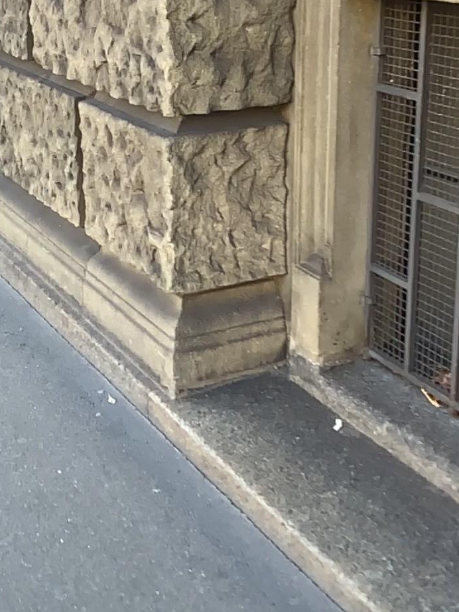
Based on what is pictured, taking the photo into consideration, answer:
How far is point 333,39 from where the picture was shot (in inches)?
105

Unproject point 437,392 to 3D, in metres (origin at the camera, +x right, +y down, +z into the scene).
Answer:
(0.52, 0.21, 2.77)

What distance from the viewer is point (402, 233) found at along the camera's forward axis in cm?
284

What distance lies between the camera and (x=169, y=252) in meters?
2.87

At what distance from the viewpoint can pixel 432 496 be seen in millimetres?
2485

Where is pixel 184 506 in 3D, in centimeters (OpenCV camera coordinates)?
(-11, 48, 264)

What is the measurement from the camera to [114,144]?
3096 mm

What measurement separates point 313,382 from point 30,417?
0.82 meters

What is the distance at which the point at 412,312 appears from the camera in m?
2.87

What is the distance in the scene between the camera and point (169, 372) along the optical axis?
9.88ft

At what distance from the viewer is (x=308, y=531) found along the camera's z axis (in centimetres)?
243

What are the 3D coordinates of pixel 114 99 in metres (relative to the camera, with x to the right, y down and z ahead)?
(-0.33, -0.60, 3.00)

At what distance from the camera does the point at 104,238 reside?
3277 millimetres
